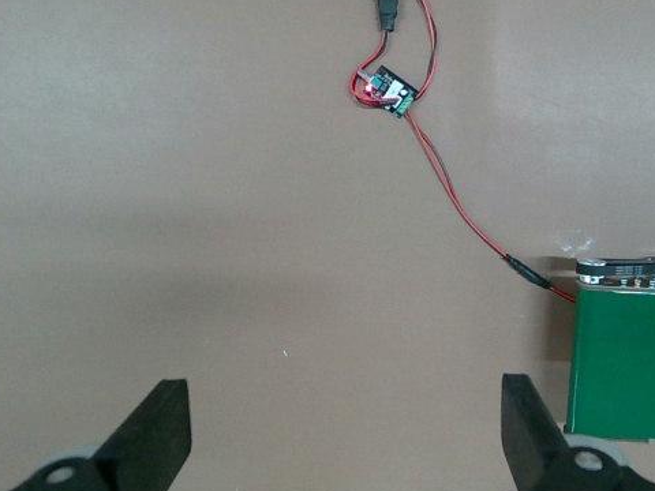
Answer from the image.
Counting only the direction the gripper points, the small circuit board at [385, 86] is ahead of the jaw tips by 0.405 m.
Aligning the fingers with the small circuit board at [385, 86], as seen in the wrist camera, takes a vertical move of 0.135 m up.
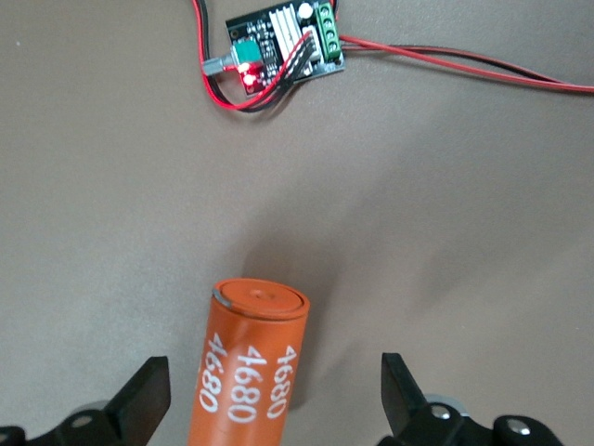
Counting only the direction the gripper points, the wired circuit board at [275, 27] is ahead of the jaw tips by 0.012 m.
Aligning the fingers with the wired circuit board, as seen in the wrist camera, takes a vertical move of 0.153 m up.
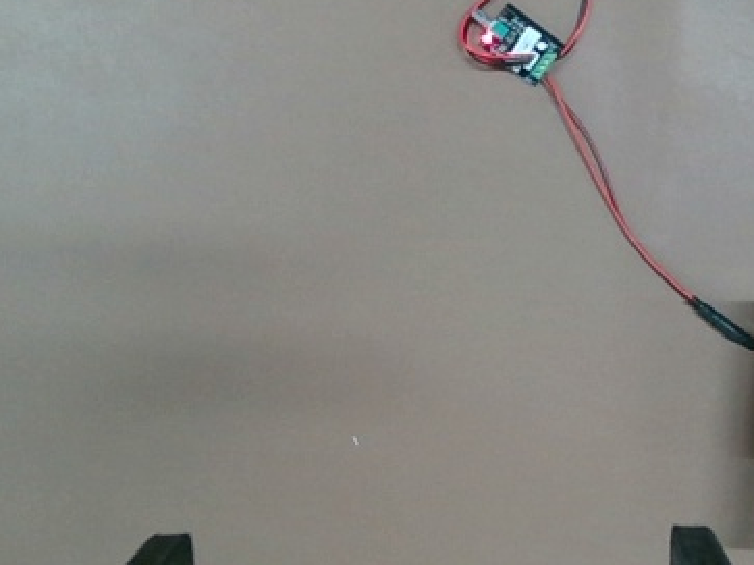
Counting only the direction the gripper points, the small circuit board at [512, 36] is ahead of the jaw tips by 0.402 m.
Aligning the fingers with the small circuit board at [512, 36], as seen in the wrist camera, takes a vertical move of 0.169 m up.
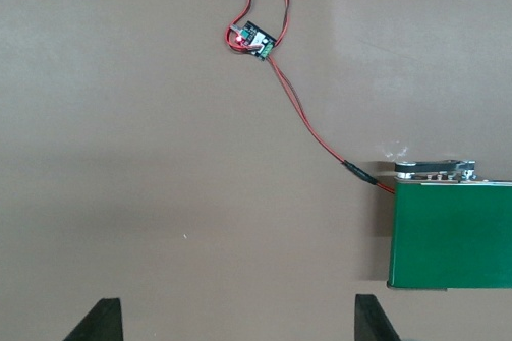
Counting only the direction the gripper points, the small circuit board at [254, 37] is ahead of the jaw tips by 0.406 m.
Aligning the fingers with the small circuit board, as seen in the wrist camera, takes a vertical move of 0.194 m up.
